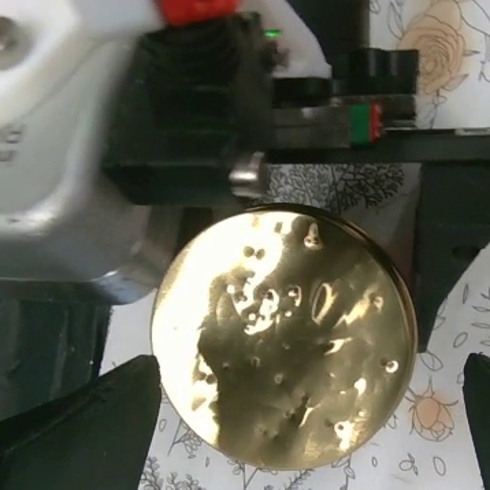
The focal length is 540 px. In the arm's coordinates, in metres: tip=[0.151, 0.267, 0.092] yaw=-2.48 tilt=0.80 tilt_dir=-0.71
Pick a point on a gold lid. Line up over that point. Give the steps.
Gold lid: pixel (281, 334)
Going straight down, the gripper lands at: (319, 359)
Gap right in the picture ≈ -0.012 m
Gap up in the picture ≈ 0.007 m
Picture right, in the arm's axes = (cos(yaw), sin(yaw)) = (cos(-2.48), sin(-2.48)) = (-0.789, -0.614)
Picture up, in the arm's axes = (-sin(yaw), cos(yaw)) = (0.614, -0.789)
Move = gap right · picture right + gap up · picture up = -0.012 · (-0.789, -0.614) + 0.007 · (0.614, -0.789) = (0.014, 0.002) m
Goal = tip + move = (0.151, 0.267) + (0.014, 0.002) = (0.165, 0.269) m
Length of the move = √(0.014² + 0.002²) = 0.014 m
Already lined up (within 0.02 m)? 0.014 < 0.02, so yes
